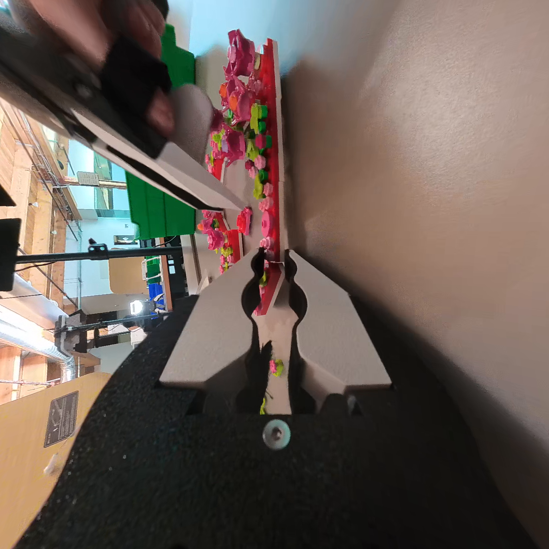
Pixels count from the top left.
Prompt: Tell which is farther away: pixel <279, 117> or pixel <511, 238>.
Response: pixel <279, 117>

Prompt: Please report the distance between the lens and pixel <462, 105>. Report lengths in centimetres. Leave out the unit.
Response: 6.7

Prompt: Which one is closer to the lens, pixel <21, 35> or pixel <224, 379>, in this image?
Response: pixel <224, 379>

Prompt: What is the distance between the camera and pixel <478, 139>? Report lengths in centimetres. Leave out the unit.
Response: 6.4

